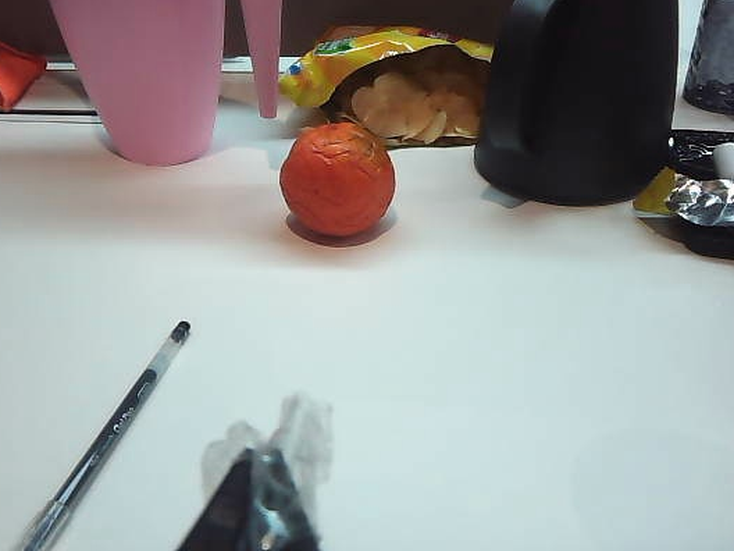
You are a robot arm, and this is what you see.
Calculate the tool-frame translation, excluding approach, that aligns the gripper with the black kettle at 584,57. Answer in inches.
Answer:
The gripper should go 6.5 inches right and 1.6 inches down.
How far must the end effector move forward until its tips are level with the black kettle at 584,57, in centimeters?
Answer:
About 32.9 centimeters.
